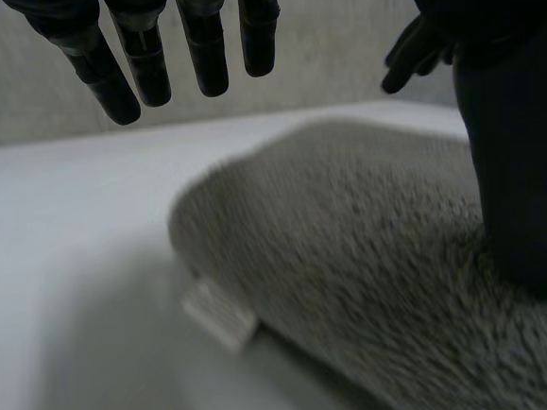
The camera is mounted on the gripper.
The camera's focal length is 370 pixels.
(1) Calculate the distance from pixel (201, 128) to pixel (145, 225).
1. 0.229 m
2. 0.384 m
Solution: 2.
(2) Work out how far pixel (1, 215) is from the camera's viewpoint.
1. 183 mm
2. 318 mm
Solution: 2.
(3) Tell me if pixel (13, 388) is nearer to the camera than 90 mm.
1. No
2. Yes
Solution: 1.
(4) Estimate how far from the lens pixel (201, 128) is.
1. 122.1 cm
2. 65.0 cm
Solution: 2.
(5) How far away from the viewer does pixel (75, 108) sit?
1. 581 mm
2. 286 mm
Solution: 1.
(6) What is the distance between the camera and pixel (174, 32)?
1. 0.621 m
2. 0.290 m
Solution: 1.
